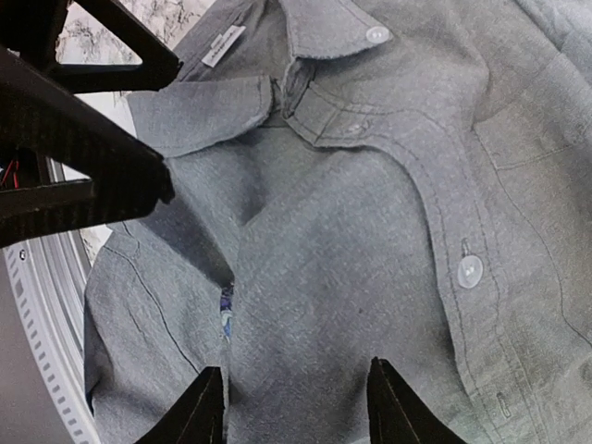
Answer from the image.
Prompt: Measure the sideways offset of the button at column 472, row 265 from the jaws. Report lengths in inches.
Response: Right by 2.5 in.

Prompt: tell me up or down in the wrist image to point at the cloth at column 379, row 162
Response: Up.

Prompt: Distance the end effector must still advance to draw even with the cloth at column 379, row 162, in inches?
Response: 1.3 in.

